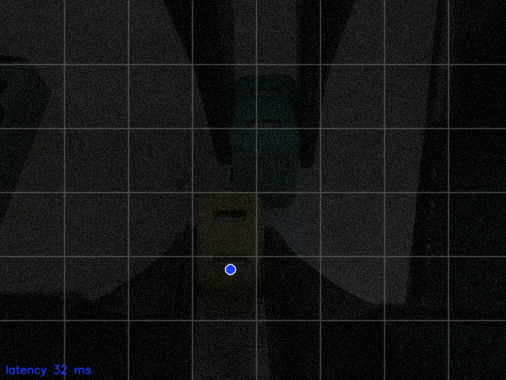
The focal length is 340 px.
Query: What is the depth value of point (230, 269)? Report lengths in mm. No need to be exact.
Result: 120 millimetres
